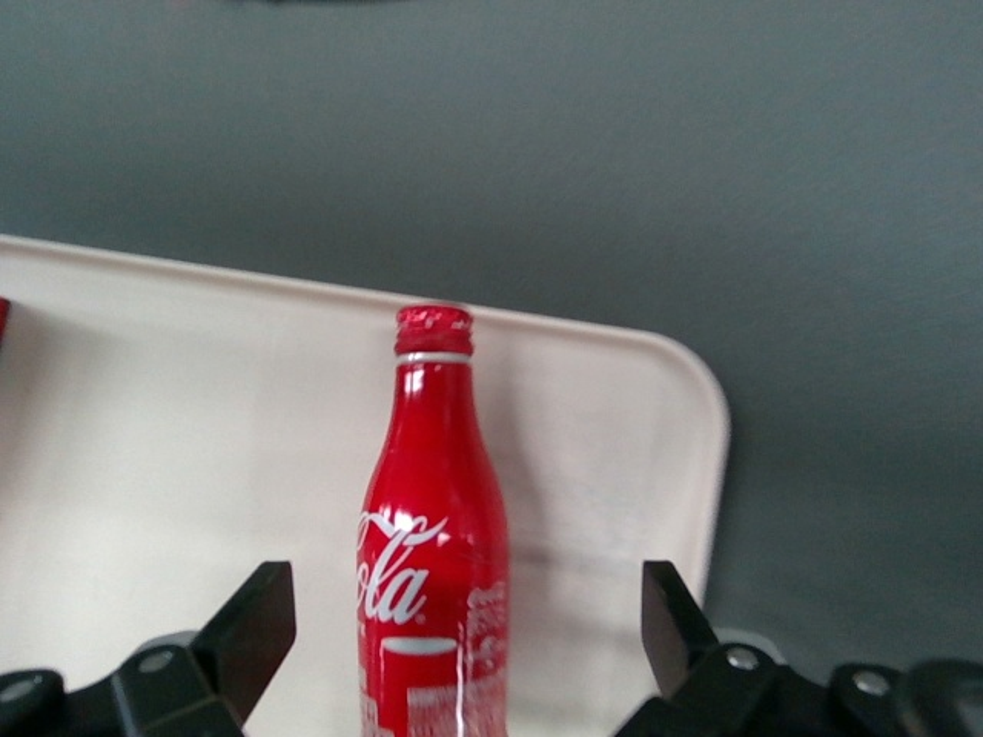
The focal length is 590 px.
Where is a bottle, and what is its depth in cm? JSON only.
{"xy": [436, 507], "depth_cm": 18.9}
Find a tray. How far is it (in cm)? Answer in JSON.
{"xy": [186, 430], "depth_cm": 26.6}
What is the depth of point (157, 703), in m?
0.08
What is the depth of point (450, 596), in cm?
18.3
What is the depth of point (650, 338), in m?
0.23
